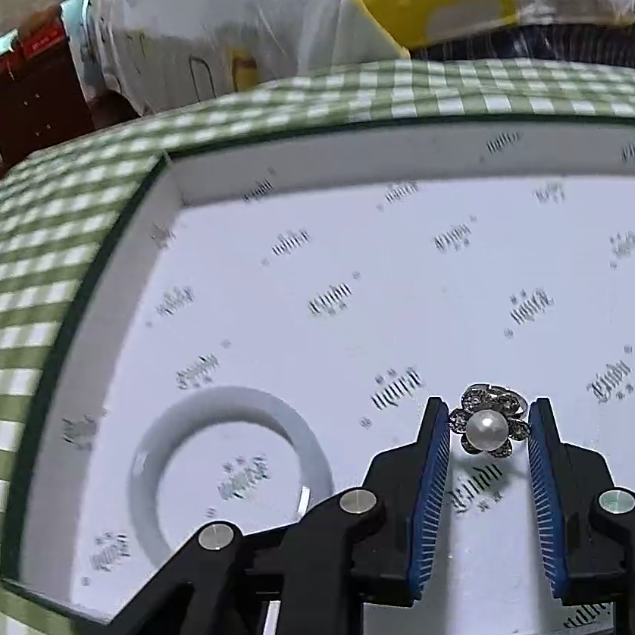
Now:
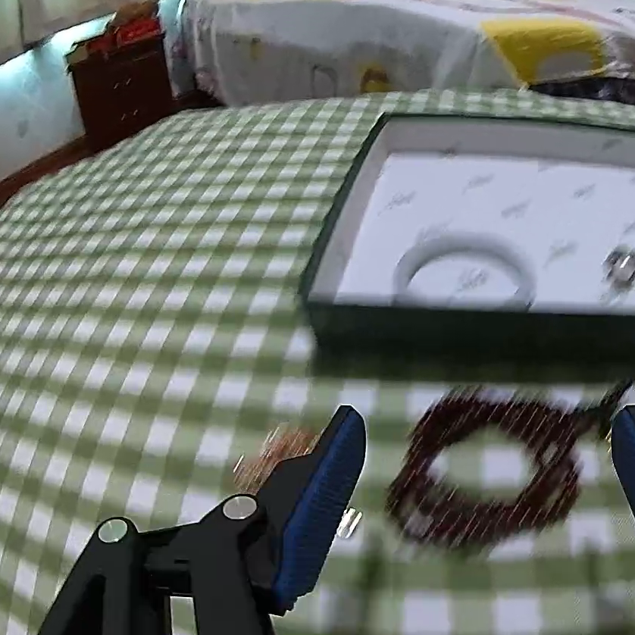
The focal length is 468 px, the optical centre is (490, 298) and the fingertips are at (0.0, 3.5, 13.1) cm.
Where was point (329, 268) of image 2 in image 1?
[51, 472]
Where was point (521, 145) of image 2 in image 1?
[363, 165]
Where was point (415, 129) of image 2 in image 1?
[209, 166]
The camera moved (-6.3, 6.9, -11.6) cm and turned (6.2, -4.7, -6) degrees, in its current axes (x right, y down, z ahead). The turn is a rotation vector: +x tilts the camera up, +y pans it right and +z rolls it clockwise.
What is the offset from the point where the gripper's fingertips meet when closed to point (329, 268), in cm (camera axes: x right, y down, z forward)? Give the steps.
In image 1: (51, 472)
Lens distortion: too large to triangulate
Estimated depth: about 21.3 cm
Right of the camera: about -7.7 cm
Down from the camera: about -1.4 cm
Offset = (right, down, depth) - fingertips = (-7.7, -1.4, 21.3) - (0.0, 3.5, 13.1) = (-7.7, -4.9, 8.2) cm
Would the fingertips close on that exact spot? no
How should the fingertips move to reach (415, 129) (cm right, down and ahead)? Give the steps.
In image 1: (209, 166)
Lens distortion: too large to triangulate
Estimated depth: about 33.3 cm
Right of the camera: about -5.6 cm
Down from the camera: about -12.7 cm
Offset = (right, down, depth) - fingertips = (-5.6, -12.7, 33.3) - (0.0, 3.5, 13.1) = (-5.6, -16.2, 20.2) cm
Would the fingertips close on that exact spot? no
